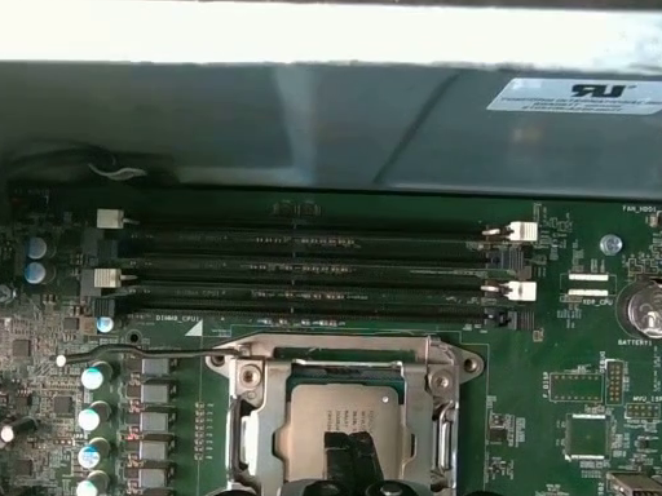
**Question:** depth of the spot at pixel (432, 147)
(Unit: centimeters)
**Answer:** 12.8 cm

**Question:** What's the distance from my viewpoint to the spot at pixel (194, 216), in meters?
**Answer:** 0.191 m

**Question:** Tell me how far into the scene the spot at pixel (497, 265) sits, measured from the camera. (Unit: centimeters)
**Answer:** 18.7 cm

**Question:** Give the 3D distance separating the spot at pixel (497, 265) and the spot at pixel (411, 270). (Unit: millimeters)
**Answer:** 31 mm

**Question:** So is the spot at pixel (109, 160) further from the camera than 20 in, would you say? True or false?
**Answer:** False

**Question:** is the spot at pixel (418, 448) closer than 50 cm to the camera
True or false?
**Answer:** True

